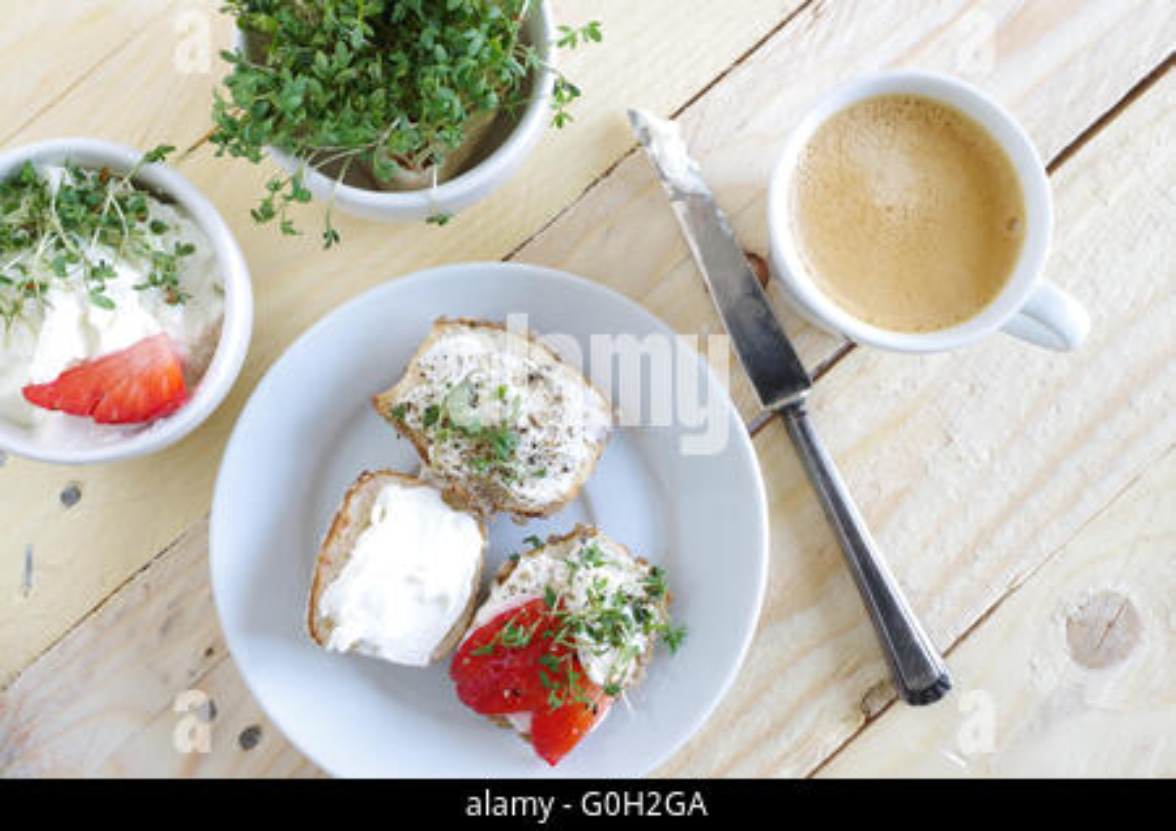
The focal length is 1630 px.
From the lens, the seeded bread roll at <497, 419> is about 526 millimetres away.
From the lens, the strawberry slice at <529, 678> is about 521 millimetres away.
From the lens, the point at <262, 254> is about 561 millimetres away.
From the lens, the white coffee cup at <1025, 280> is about 511 millimetres away.
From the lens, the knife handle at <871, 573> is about 557 millimetres away.
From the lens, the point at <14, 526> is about 562 millimetres away.
